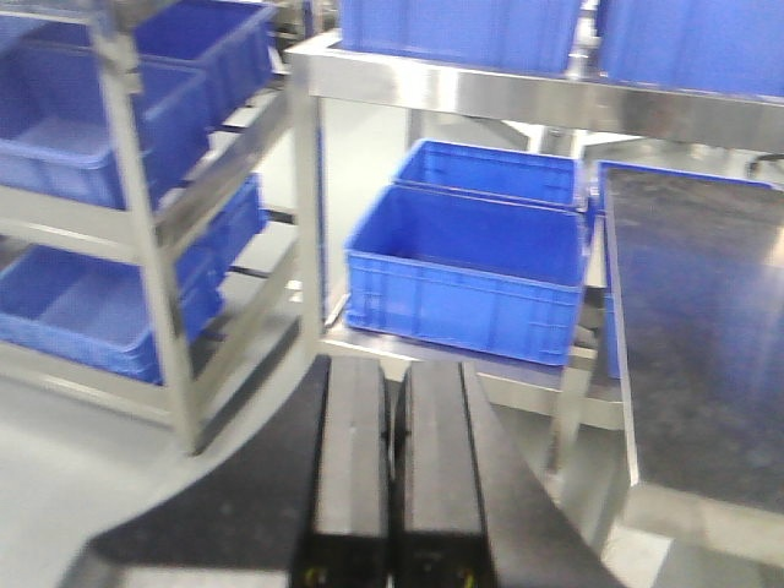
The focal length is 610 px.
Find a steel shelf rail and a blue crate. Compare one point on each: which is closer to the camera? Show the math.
Steel shelf rail: at (142, 238), depth ≈ 101.1 cm
Blue crate: at (512, 36), depth ≈ 75.2 cm
Compare the depths: 75.2 < 101.1
Answer: blue crate
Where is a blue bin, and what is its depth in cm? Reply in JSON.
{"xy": [714, 45], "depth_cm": 73.0}
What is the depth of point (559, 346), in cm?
100.3
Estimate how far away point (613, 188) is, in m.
0.713
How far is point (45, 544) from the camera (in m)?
1.163
